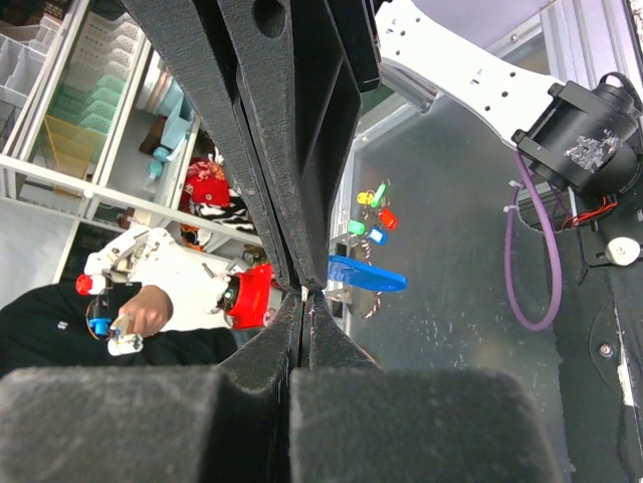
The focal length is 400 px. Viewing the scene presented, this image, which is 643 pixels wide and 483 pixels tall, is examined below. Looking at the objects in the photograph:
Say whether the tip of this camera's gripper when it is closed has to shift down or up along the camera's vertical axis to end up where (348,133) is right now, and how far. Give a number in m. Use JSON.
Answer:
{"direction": "up", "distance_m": 0.062}

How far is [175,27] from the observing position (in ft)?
0.329

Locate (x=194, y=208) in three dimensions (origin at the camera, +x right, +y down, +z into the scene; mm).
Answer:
(-648, -174, 1968)

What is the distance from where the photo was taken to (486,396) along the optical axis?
0.032 meters

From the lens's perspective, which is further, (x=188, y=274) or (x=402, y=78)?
(x=188, y=274)

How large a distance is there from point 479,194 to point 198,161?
1.741m

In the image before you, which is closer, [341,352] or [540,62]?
[341,352]

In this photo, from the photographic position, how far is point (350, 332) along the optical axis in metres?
0.713

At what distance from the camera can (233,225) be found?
204.5 centimetres

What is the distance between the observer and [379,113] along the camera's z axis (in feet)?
2.693

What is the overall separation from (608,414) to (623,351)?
0.199 feet

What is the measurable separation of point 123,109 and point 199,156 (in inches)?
16.08

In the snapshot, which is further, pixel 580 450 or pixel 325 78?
pixel 580 450

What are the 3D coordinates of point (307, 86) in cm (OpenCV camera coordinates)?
(-0.5, -5.2, 13.1)

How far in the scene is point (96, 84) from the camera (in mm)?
1931

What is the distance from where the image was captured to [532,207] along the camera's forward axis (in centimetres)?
48.8

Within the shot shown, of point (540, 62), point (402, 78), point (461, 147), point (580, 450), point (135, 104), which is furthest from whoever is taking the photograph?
point (135, 104)

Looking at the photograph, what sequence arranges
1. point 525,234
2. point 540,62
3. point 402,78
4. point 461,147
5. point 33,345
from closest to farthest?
point 525,234
point 540,62
point 461,147
point 402,78
point 33,345

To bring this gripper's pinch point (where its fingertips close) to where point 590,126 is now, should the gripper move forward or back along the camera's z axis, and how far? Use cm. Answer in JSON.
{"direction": "forward", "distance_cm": 17.8}

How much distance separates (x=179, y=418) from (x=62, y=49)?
2280mm

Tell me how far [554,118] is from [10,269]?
242.0cm

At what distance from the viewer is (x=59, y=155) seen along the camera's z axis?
1.677 meters

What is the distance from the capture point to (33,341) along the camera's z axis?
898 millimetres

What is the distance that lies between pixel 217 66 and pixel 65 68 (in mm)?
2279

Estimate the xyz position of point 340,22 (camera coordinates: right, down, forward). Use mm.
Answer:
(5, -72, 129)

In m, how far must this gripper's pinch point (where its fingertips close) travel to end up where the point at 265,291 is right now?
0.822

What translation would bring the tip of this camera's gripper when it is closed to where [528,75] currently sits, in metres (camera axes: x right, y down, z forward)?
(0.190, -0.170, 0.201)
